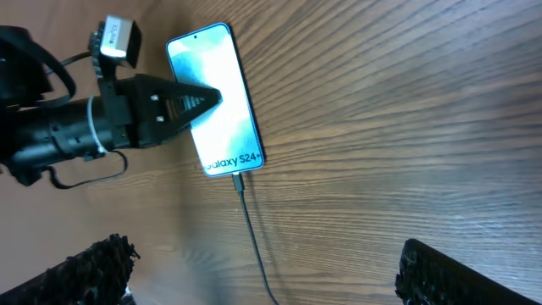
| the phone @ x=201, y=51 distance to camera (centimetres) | 29.9 |
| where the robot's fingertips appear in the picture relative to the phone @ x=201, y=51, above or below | below |
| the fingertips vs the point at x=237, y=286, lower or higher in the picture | higher |
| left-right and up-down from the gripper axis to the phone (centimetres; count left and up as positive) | 7.4, 4.6 |
